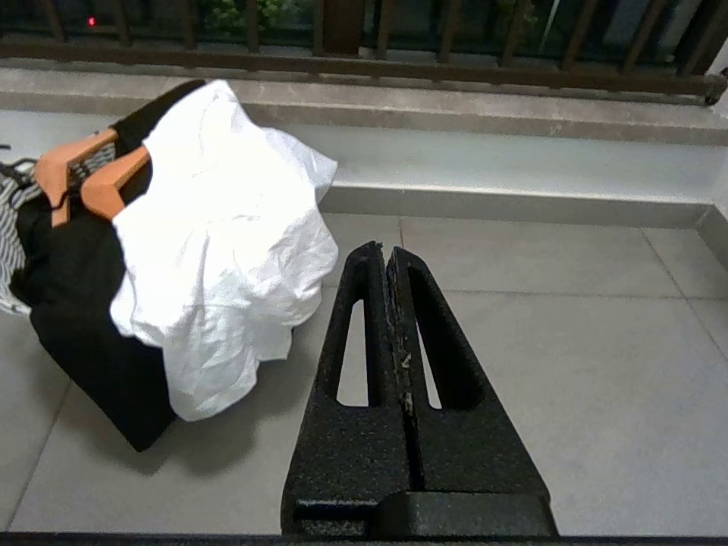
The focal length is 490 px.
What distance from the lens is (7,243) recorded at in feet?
2.04

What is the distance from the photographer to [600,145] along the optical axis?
1058mm

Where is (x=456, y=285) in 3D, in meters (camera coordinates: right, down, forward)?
(0.191, 0.026, 1.021)

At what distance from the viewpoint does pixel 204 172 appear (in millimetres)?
580

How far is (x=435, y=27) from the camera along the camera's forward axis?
98.0 centimetres

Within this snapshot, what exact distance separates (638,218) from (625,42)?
39.3cm

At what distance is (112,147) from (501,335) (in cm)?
73.6

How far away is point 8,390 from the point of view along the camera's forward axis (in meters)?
0.78

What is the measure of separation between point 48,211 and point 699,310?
1190 millimetres

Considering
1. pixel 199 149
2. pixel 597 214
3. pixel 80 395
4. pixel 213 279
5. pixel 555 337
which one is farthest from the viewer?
pixel 597 214

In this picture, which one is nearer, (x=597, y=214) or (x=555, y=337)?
(x=555, y=337)

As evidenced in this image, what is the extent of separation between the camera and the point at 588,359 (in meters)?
0.93

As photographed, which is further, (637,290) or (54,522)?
(637,290)

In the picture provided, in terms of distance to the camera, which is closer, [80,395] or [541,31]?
[80,395]

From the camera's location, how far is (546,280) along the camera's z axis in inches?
41.45

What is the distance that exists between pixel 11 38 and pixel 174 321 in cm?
85.3

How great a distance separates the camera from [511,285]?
103.4 cm

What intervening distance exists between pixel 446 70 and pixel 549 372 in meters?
0.62

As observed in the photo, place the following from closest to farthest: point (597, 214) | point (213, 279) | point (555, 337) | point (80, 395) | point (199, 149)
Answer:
point (213, 279) → point (199, 149) → point (80, 395) → point (555, 337) → point (597, 214)

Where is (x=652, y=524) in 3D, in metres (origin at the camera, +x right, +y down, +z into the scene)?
(0.425, 0.371, 0.733)

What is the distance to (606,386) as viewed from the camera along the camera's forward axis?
887mm

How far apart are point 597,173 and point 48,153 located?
105.5cm

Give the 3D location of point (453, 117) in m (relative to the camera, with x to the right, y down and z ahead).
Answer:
(0.176, -0.305, 0.975)
